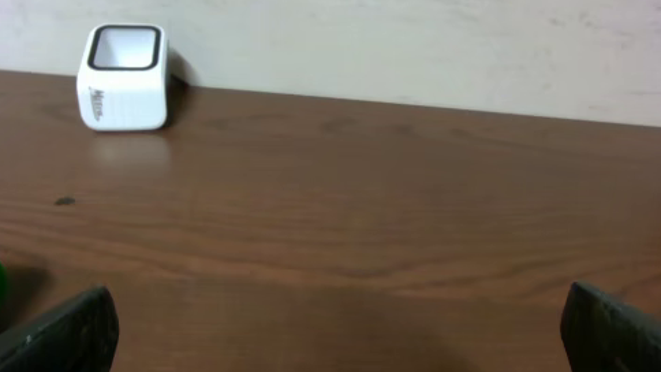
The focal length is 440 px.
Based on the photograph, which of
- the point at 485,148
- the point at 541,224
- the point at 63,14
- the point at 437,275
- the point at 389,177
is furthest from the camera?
the point at 63,14

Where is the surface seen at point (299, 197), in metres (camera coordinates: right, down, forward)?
(-0.027, 0.010, 0.401)

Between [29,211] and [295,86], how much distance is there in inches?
13.47

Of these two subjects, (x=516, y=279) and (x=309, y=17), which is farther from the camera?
(x=309, y=17)

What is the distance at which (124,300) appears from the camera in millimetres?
293

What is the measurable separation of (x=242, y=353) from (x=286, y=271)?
72 millimetres

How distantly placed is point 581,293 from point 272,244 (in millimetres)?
277

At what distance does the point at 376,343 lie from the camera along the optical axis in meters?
0.280

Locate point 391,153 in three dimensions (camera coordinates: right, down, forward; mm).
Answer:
(66, -35, 479)

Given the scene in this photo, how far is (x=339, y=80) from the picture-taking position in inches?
23.02

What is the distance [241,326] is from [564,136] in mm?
462

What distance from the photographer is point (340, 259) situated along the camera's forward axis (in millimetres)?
339

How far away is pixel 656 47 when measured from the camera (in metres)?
0.542

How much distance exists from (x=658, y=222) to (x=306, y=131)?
0.359 meters

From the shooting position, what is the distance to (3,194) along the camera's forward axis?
0.375m

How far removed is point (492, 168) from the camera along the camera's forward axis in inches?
18.36

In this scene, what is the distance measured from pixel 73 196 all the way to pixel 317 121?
0.882 feet

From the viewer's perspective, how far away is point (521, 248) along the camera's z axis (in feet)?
1.195

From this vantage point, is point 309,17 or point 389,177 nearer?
point 389,177

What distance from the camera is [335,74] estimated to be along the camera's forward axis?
0.580 metres

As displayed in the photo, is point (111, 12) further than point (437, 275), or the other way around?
point (111, 12)

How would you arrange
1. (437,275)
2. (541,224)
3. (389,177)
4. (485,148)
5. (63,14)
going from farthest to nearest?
(63,14) → (485,148) → (389,177) → (541,224) → (437,275)

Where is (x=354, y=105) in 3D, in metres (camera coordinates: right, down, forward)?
(0.032, -0.105, 0.576)
